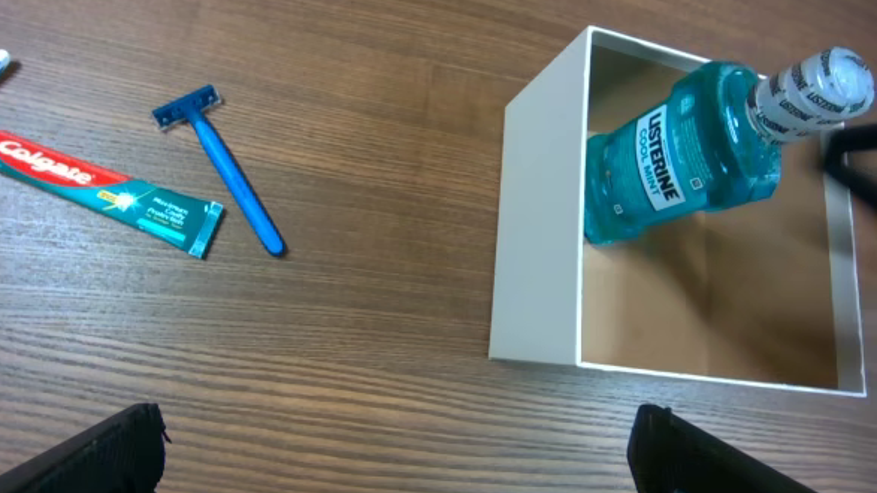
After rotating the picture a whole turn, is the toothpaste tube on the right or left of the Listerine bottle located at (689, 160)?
Left
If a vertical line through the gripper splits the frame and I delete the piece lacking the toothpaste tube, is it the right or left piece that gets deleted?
Right
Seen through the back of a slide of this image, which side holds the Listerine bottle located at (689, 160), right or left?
Left
